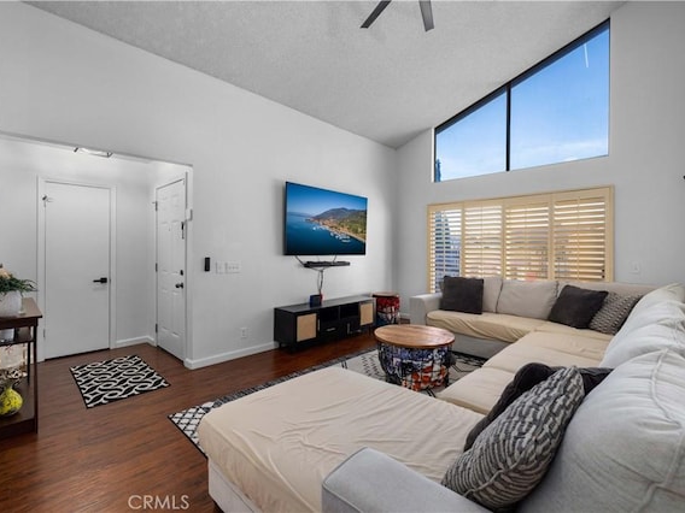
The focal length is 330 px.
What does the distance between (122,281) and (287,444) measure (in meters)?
3.99

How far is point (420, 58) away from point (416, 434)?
3.89m

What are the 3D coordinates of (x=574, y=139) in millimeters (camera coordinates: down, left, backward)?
(-1471, -2899, -4110)

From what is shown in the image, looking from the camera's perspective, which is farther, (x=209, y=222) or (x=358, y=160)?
(x=358, y=160)

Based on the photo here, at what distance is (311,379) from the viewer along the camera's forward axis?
189 centimetres

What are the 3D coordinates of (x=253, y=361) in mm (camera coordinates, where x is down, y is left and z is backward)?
(1175, 991, -3615)

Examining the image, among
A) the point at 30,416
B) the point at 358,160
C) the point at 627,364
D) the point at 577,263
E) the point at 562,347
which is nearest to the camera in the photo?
the point at 627,364

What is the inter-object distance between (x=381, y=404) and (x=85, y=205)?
14.0 ft

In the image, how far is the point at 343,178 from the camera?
5.04 metres

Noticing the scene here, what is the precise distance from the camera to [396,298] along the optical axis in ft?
16.6

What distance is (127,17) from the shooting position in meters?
2.66

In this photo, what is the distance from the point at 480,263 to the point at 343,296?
2.13 m

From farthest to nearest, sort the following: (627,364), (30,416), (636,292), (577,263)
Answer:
(577,263) > (636,292) > (30,416) > (627,364)

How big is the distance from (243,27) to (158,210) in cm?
245

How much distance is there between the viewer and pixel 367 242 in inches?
216

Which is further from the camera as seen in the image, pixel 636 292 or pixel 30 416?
pixel 636 292

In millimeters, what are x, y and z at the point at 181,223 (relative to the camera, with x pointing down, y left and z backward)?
(-374, 1820, -3652)

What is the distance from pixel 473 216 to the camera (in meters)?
4.97

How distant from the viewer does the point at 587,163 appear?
397cm

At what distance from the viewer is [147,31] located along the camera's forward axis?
9.26ft

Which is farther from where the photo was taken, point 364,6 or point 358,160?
point 358,160

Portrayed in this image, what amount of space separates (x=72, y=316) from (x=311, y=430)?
3.89 meters

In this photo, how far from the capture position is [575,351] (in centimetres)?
260
